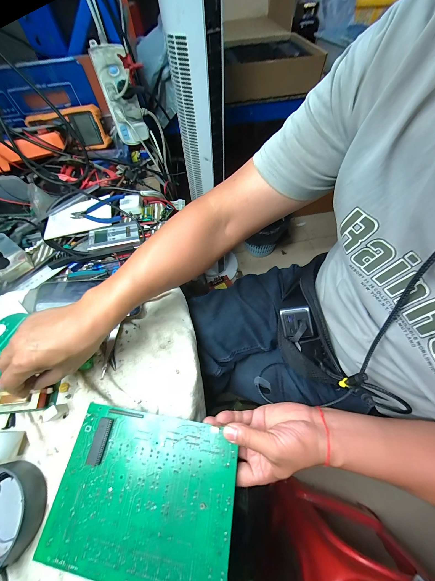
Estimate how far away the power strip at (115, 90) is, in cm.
50.0
